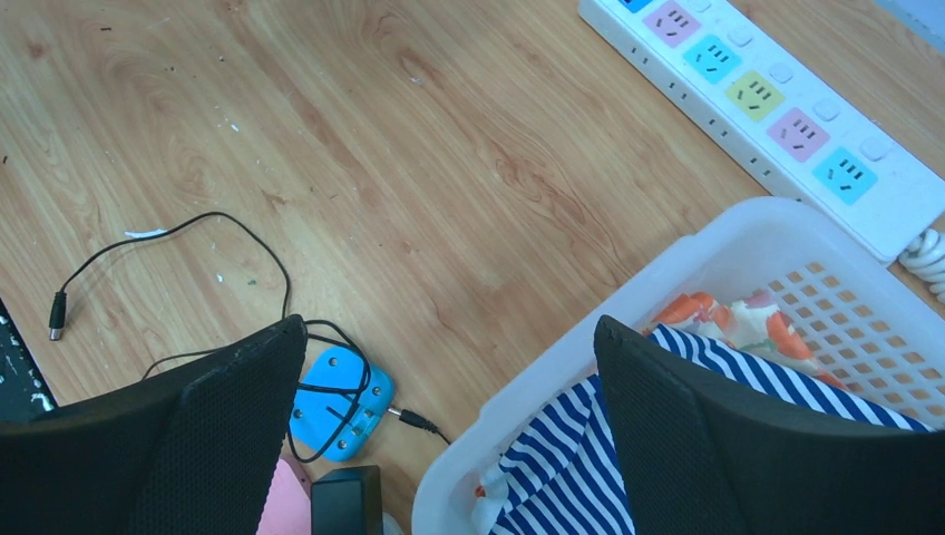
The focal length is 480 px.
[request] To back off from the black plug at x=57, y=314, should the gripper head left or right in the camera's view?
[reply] right
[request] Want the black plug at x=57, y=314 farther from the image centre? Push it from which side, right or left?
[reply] right
